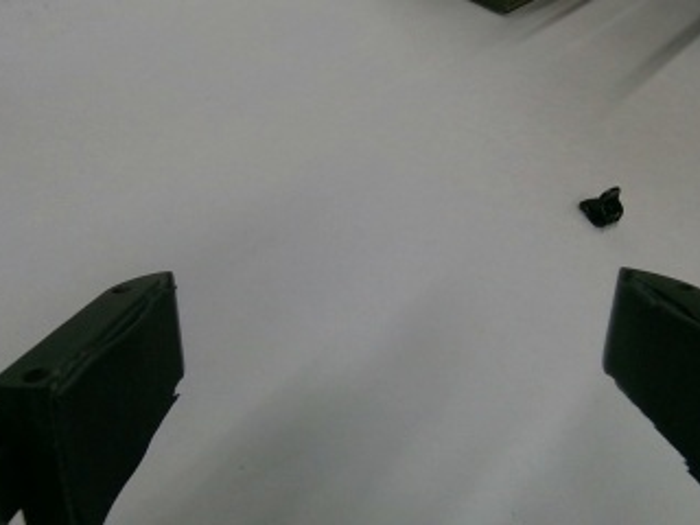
depth reading for the surface at [491, 307] - 6.5 in
the surface at [217, 445] z distance from camera - 5.1 in
3D dist the surface at [217, 445] to the surface at [491, 307] - 3.9 in
closest to lens, the surface at [388, 200] or the surface at [158, 327] - the surface at [158, 327]
viewer distance to the surface at [357, 274] - 6.7 in
3D dist the surface at [388, 200] to the surface at [357, 274] - 1.6 in
the surface at [655, 491] z distance from camera - 5.2 in
